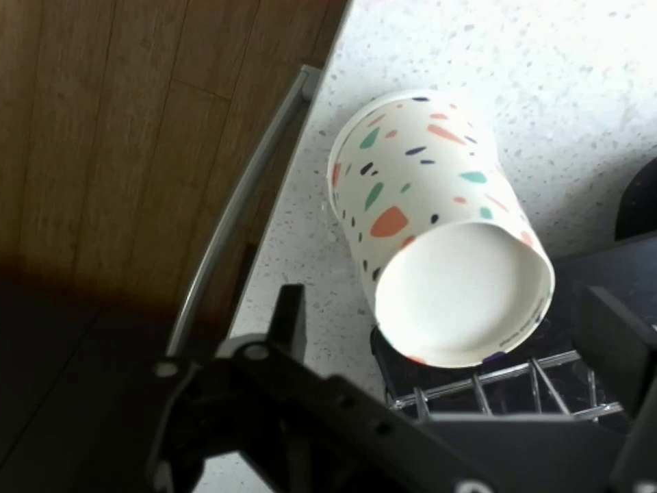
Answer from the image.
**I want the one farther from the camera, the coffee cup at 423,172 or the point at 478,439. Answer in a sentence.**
As for the coffee cup at 423,172 and the point at 478,439, the farther away is the coffee cup at 423,172.

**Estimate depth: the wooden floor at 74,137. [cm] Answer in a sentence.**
From the viewpoint of this photo, the wooden floor at 74,137 is 121.6 centimetres away.

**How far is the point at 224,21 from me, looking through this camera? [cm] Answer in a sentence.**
The distance from the camera to the point at 224,21 comes out to 109.1 centimetres.

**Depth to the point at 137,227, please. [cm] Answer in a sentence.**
The z-distance from the camera to the point at 137,227 is 133.3 centimetres.

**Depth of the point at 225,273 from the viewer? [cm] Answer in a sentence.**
Relative to the camera, the point at 225,273 sits at a depth of 133.2 centimetres.

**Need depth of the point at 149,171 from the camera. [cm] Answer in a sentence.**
Looking through the camera, the point at 149,171 is about 125.8 centimetres away.

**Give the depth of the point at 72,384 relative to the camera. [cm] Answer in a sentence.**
The point at 72,384 lies at roughly 113.2 centimetres from the camera.

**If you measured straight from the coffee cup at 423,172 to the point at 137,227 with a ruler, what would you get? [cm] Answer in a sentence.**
A straight line from the coffee cup at 423,172 to the point at 137,227 would be 126.8 centimetres long.

